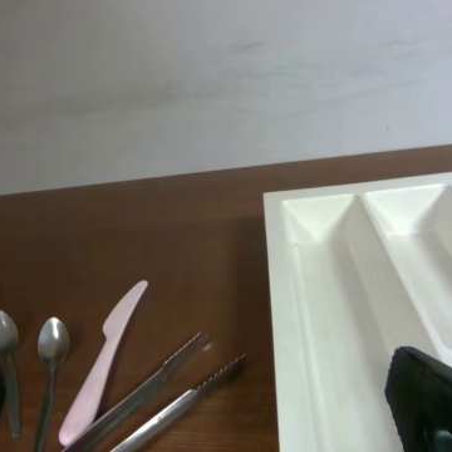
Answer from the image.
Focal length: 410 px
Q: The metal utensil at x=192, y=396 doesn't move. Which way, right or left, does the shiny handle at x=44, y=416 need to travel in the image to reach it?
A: right
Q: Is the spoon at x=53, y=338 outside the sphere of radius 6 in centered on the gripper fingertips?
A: yep
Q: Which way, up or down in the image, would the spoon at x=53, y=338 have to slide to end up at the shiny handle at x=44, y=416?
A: down
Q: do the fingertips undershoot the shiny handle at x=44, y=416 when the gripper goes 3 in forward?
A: yep
